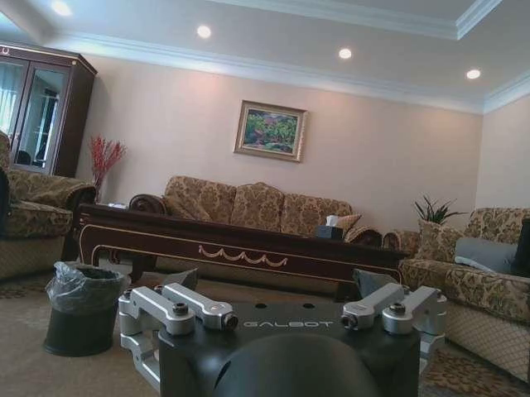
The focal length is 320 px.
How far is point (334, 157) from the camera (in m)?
3.822
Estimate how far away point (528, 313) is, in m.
1.348
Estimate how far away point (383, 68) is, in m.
3.631
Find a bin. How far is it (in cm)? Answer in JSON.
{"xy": [84, 307], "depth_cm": 106.4}
